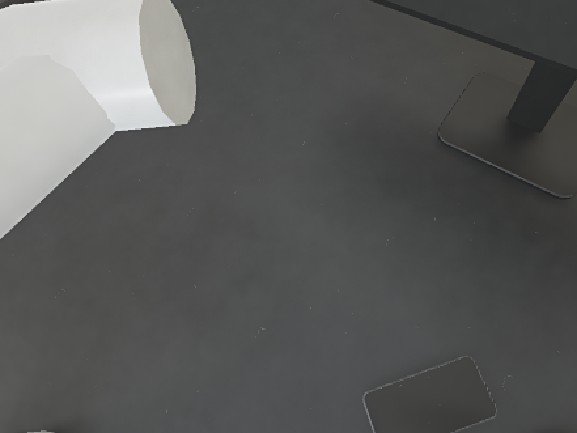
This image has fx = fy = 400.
What's the straight distance from the point at x=291, y=190 over to the phone at x=428, y=406, in inches?
13.6
Looking at this photo, what's the depth of the phone at x=428, y=406, in inches?
18.9
Give the depth of the point at x=43, y=360 relative to the camera. Report lengths in inches.
23.2
How far off is the point at x=547, y=109 from whoever took this picture, in inches?
21.5
Report the depth value at the point at x=516, y=102. Report lengths in inches.
22.6
depth of the point at x=572, y=169
Report lengths in inches.
22.1
